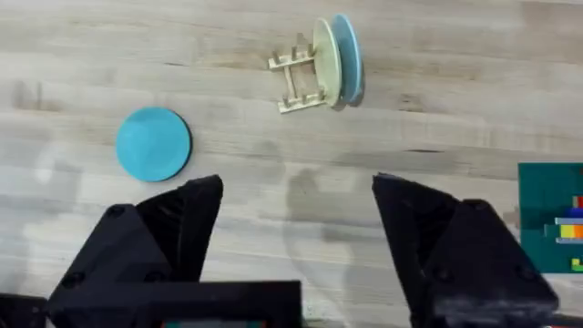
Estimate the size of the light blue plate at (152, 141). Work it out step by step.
Physical size ≈ 11.7 cm
Edges: (116, 143), (190, 143)
Size in the image = 190 − 116 = 74 px
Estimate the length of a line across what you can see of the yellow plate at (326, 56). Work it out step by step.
Physical size ≈ 10.9 cm
Edges: (322, 18), (332, 105)
Size in the image = √((332 − 322)² + (105 − 18)²) = 88 px
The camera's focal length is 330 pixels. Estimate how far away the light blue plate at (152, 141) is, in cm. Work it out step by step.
Depth = focal length × physical size ÷ size in the image = 330 × 11.7 ÷ 74 = 52.2 cm
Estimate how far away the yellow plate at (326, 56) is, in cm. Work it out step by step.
Depth = focal length × physical size ÷ size in the image = 330 × 10.9 ÷ 88 = 40.9 cm
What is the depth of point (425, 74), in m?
0.51
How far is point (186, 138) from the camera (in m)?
0.51
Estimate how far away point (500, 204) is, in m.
0.49
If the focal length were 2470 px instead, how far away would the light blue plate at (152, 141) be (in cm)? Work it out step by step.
Depth = focal length × physical size ÷ size in the image = 2470 × 11.7 ÷ 74 = 390.5 cm
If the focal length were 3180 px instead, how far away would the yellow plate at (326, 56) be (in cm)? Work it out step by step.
Depth = focal length × physical size ÷ size in the image = 3180 × 10.9 ÷ 88 = 393.9 cm
